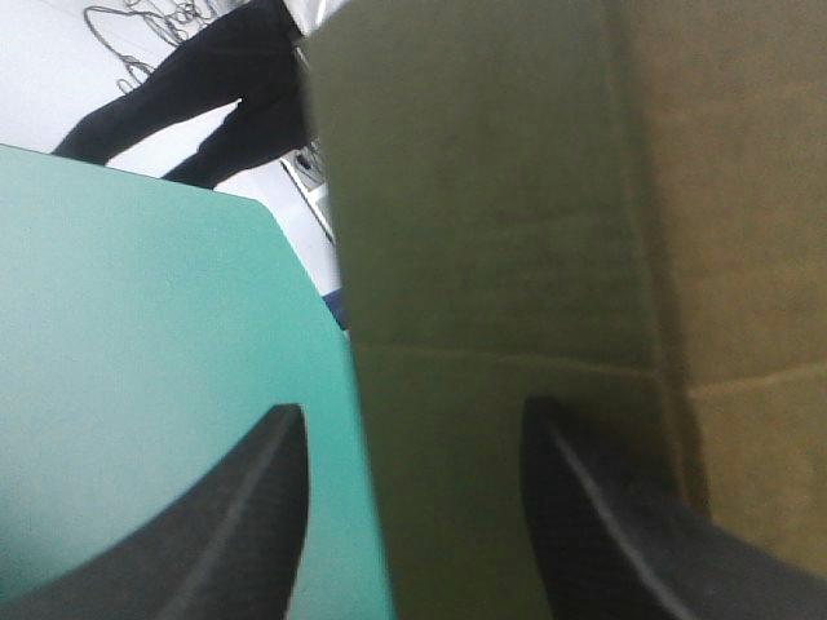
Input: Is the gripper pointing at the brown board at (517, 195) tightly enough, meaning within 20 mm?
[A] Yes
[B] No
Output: [B] No
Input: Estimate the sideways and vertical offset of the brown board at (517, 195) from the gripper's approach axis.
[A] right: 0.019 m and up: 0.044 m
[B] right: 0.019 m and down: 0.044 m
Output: [A] right: 0.019 m and up: 0.044 m
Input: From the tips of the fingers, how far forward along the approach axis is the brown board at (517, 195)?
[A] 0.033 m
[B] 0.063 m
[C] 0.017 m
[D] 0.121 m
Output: [C] 0.017 m
